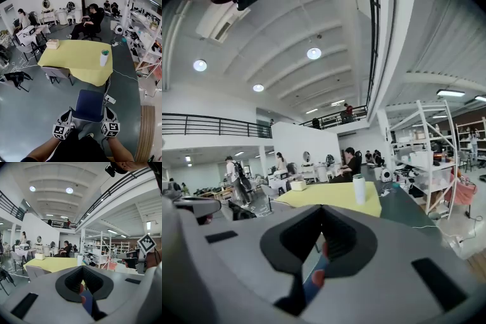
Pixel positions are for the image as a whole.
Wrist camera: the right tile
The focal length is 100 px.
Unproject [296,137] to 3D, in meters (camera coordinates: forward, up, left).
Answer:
(4.963, 1.315, 1.490)

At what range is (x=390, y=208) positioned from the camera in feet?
4.845

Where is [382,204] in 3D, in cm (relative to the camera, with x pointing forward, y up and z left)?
(171.1, -87.3, -119.9)

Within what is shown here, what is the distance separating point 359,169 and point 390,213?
1.142m

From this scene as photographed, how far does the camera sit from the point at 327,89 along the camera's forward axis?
20.257 feet

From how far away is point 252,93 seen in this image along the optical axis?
4228 millimetres

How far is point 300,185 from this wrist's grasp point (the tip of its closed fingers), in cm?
124.2

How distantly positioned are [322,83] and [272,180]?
697.4cm

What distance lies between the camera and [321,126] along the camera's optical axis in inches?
254.99

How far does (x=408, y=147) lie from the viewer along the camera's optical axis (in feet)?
5.726

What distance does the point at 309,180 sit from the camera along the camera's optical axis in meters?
4.780

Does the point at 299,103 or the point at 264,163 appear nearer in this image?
the point at 264,163

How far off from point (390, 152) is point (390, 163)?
35.0 cm

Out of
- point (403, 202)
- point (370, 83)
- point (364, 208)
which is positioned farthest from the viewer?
point (370, 83)

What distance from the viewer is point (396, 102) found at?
263.3cm

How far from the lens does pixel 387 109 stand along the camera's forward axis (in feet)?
9.710

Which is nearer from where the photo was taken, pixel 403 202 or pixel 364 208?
pixel 364 208

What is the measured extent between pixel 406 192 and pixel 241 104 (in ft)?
25.686

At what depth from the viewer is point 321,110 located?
8926 mm

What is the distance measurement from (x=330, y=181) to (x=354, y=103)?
8.676 m

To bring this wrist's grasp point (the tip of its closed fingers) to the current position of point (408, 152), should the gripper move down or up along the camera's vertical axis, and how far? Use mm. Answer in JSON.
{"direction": "up", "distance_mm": 240}

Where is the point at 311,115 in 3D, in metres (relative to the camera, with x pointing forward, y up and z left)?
(9.336, 4.872, 1.292)

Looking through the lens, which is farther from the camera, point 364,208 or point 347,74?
point 347,74

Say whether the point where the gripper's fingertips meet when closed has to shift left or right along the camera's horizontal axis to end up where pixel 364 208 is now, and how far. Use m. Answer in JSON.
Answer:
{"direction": "right", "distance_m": 0.309}

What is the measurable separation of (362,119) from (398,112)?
1.966m

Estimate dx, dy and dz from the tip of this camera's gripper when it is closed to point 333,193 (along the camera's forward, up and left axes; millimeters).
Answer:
(943, -306, -118)

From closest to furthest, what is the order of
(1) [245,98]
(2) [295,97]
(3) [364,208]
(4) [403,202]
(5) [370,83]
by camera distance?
(3) [364,208]
(4) [403,202]
(5) [370,83]
(1) [245,98]
(2) [295,97]
